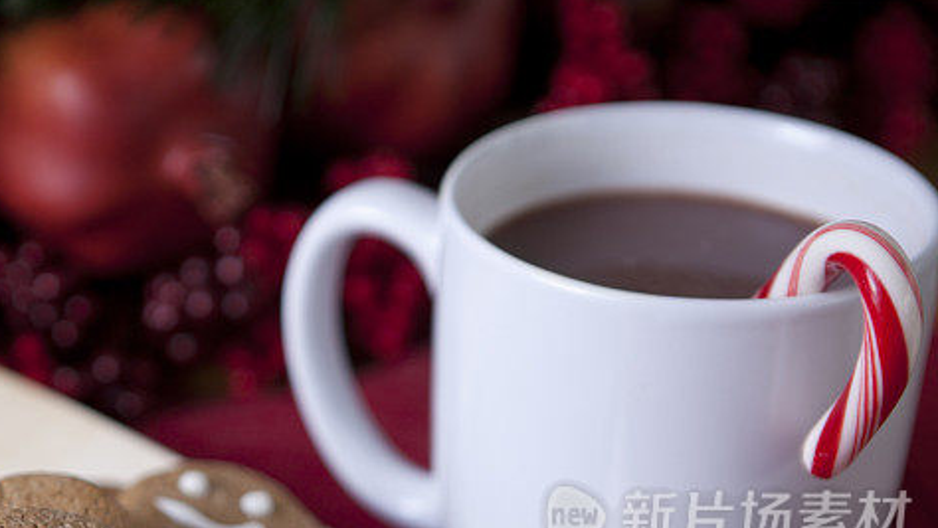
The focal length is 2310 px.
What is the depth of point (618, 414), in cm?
41.5
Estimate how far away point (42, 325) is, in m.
0.552
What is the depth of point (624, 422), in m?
0.415
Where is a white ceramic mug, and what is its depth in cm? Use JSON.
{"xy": [622, 388], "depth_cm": 41.2}
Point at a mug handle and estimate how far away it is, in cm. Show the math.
Pixel: (329, 345)
Opposite edges: (349, 186), (373, 511)
Apparent size = sqrt((373 - 349)**2 + (511 - 186)**2) = 326 px
Real size ~ 6.8 cm
Distance = focal length * real size / apparent size = 2310 * 6.8 / 326 = 48.2 cm
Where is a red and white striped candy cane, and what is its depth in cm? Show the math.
Pixel: (879, 333)
Opposite edges: (857, 222), (857, 453)
Apparent size = 453 - 222 = 231 px
Real size ~ 4.0 cm
Distance = focal length * real size / apparent size = 2310 * 4.0 / 231 = 40.0 cm
